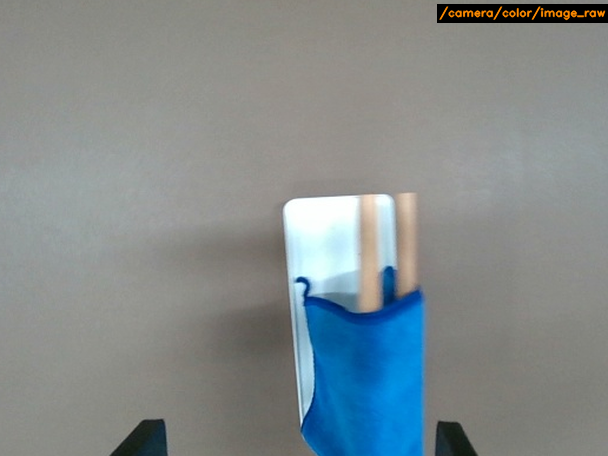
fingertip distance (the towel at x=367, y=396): 18 cm.
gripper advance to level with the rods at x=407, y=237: 20 cm.
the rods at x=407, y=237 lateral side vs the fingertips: Right.
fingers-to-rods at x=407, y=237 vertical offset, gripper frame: Up by 8 cm.
